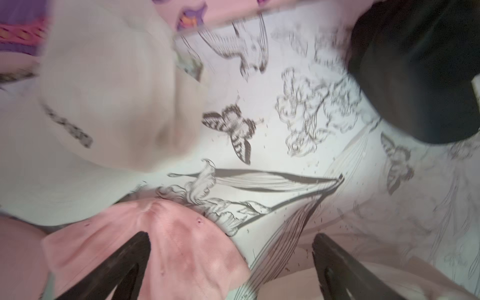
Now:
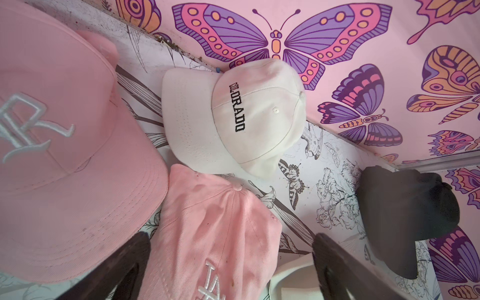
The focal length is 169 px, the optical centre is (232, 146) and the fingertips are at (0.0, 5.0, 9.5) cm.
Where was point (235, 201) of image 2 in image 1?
[146, 226]
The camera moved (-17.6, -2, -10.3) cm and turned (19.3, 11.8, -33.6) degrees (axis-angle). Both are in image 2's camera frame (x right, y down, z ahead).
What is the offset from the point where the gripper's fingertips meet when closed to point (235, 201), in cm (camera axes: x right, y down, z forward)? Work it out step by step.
In image 1: (146, 226)
Lens distortion: small
Without the rotation = (146, 226) rotated by (-19.3, -11.8, 33.6) degrees = (7, 225)
Parallax in x = 7 − 235 = -228 px
Pixels from centre = 7 − 232 = -225 px
Depth = (focal length × move right − pixels from centre × move ahead) / parallax = (169 × (-17.6) − (-225) × (-10.3)) / (-228) = (-2974.4 − 2317.5) / (-228) = -5291.9 / (-228) = 23.2 cm
Right of the camera ≈ 0.4 cm
Down from the camera ≈ 7.0 cm
Offset = (right, down, depth) − fingertips = (0.4, 7.0, 23.2) − (0.0, 5.0, 9.5) = (0.4, 2.0, 13.7) cm
Between the fingers? no
